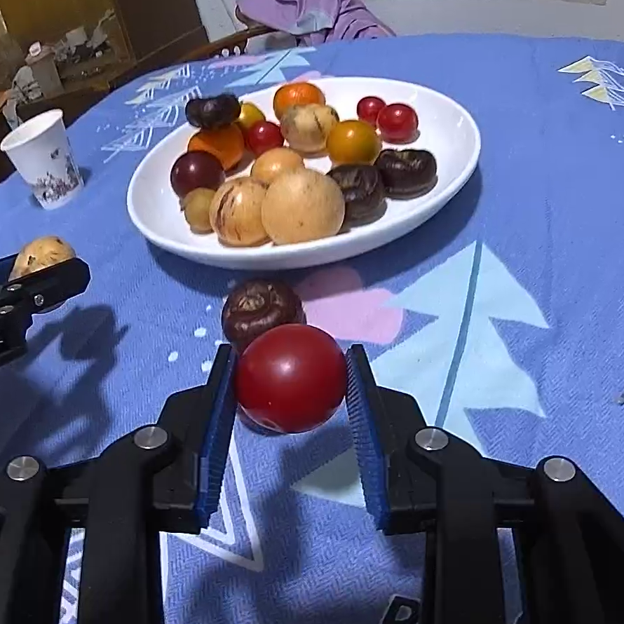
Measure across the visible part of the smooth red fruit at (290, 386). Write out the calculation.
Physical size: about 3.3 cm
Edge pixels: (290, 323), (290, 433)
Size in the image = 433 - 323 = 110 px
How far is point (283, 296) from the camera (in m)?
0.215
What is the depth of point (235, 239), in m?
0.257
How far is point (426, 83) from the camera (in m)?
0.424
